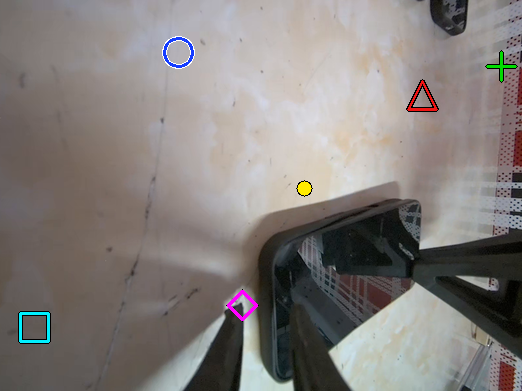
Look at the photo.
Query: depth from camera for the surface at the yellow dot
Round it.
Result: 0.13 m.
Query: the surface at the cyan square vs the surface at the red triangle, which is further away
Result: The surface at the red triangle.
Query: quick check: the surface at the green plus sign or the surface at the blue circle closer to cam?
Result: The surface at the blue circle.
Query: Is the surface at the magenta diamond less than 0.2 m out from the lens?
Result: Yes.
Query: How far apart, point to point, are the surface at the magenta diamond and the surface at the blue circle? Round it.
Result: 0.11 m.
